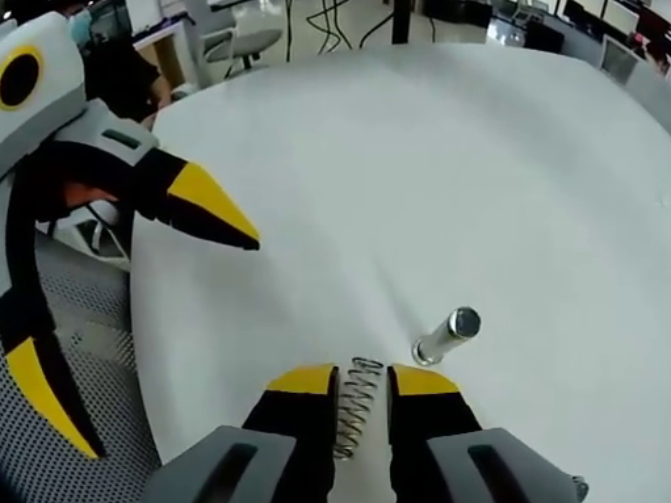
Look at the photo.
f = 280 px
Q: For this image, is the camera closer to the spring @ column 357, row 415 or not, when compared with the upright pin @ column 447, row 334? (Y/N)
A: N
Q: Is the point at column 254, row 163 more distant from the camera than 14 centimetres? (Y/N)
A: Y
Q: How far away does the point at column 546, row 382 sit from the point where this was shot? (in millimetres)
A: I'd say 111 millimetres.
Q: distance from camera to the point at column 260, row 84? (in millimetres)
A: 304 millimetres from the camera.
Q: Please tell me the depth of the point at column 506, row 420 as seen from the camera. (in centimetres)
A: Depth: 10.5 centimetres.
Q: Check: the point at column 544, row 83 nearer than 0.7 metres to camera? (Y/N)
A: Y
